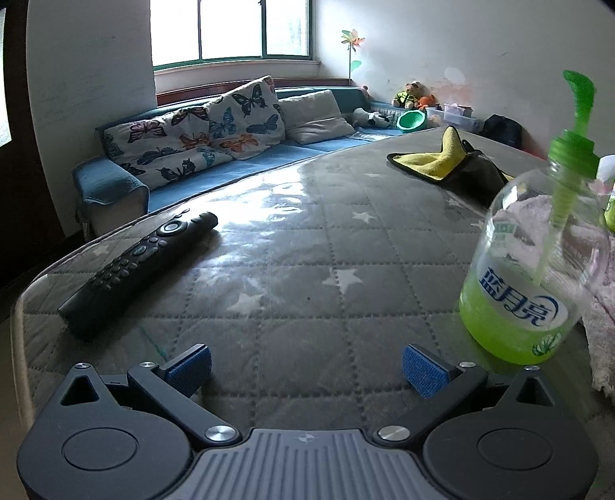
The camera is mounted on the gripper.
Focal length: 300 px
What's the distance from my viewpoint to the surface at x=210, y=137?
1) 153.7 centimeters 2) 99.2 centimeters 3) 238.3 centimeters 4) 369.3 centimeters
1
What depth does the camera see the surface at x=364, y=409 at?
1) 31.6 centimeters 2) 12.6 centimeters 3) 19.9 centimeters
2
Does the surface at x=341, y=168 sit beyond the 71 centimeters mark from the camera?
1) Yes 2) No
2
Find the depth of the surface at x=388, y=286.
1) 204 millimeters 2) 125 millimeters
1
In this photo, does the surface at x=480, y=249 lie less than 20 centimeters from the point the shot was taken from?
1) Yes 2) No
1
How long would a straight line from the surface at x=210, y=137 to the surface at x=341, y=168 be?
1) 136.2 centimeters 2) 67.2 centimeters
1
